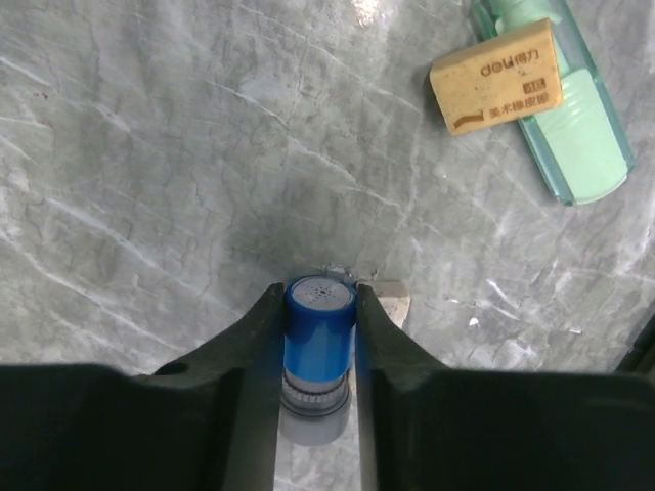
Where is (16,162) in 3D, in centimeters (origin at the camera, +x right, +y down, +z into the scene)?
(-10.0, -2.6, 12.5)

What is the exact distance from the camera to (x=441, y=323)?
181mm

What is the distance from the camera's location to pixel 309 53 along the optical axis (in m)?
0.121

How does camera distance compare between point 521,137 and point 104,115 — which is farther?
point 521,137

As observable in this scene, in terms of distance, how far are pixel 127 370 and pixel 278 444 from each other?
86 millimetres

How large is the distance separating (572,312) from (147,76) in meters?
0.199

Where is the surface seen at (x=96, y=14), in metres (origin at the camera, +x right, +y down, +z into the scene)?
(-0.065, -0.063, 0.109)

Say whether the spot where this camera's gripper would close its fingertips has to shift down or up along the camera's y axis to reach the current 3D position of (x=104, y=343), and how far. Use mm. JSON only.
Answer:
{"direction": "down", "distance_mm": 22}

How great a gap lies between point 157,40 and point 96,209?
59 millimetres

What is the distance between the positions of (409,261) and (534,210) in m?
0.053

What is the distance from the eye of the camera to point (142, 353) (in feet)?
0.551

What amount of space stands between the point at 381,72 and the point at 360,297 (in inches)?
2.79

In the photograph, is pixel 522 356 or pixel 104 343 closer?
pixel 104 343

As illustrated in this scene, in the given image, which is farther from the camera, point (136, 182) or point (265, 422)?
point (136, 182)

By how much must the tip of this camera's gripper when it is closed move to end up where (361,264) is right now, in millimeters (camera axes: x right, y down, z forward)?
(16, -10, 11)

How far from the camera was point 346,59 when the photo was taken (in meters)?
0.123

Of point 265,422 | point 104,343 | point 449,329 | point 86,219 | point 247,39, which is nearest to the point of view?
point 265,422

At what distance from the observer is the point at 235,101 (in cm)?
12.5

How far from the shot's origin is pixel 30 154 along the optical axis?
0.124m

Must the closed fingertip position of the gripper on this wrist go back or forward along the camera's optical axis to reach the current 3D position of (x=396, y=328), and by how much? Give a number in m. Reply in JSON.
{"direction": "back", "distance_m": 0.050}

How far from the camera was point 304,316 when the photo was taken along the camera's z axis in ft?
0.426

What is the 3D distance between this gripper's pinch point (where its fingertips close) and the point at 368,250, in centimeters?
2.6

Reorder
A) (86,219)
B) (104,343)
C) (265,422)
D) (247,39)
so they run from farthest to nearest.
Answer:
(104,343), (86,219), (247,39), (265,422)

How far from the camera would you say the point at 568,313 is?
189mm

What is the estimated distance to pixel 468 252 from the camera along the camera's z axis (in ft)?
0.537

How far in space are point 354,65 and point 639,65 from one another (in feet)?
0.321

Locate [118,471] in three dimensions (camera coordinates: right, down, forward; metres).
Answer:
(-0.021, 0.022, 0.039)
